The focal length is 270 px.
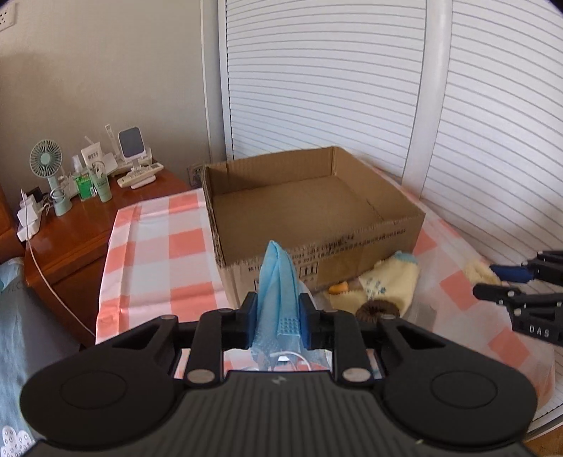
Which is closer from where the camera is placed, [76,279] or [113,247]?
[113,247]

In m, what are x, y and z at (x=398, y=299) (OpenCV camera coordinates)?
(0.126, 0.076, 0.258)

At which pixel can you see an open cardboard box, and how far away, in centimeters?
(310, 207), 42.1 centimeters

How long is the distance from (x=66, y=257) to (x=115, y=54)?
0.659m

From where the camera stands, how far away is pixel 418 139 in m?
0.454

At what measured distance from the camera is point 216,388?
54mm

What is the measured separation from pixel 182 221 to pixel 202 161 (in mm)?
720

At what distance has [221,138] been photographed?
1038 millimetres

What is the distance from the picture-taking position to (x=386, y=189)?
36.5cm

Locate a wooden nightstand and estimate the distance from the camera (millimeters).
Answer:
(79, 228), 490 millimeters

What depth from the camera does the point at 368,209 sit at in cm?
41.2

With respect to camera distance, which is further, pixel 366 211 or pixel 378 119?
pixel 378 119

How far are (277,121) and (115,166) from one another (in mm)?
521

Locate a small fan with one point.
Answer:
[47,164]

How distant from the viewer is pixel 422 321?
0.843ft

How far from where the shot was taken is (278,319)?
12.5 centimetres

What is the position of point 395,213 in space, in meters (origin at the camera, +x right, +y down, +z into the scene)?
(0.163, -0.023, 0.354)

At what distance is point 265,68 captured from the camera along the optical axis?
0.718 meters

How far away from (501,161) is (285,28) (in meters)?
0.629

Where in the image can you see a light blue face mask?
(276, 285)

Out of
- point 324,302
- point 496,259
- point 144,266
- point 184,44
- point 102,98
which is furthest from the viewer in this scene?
point 184,44
